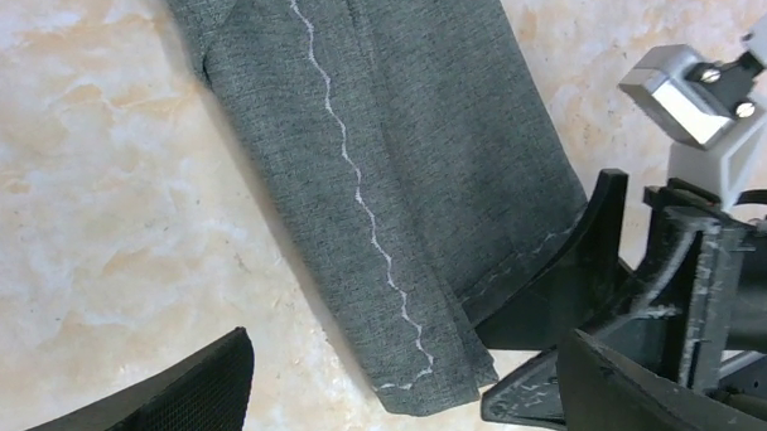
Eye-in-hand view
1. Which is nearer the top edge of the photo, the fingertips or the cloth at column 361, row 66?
the cloth at column 361, row 66
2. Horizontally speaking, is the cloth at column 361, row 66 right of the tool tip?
no
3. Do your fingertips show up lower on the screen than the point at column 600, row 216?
yes
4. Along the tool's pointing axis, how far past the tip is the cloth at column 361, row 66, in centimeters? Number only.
16.6
